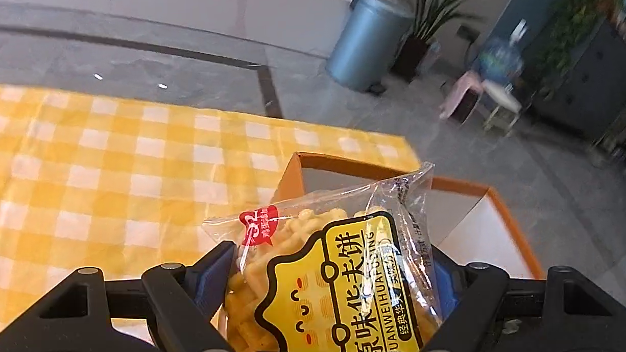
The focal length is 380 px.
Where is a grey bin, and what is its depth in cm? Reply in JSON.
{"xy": [365, 52], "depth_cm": 151.4}
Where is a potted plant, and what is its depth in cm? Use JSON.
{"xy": [435, 6], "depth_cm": 178.6}
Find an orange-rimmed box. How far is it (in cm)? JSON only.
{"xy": [473, 226], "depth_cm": 37.4}
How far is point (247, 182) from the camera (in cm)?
38.9
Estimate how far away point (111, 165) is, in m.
0.327
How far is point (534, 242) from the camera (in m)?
1.321
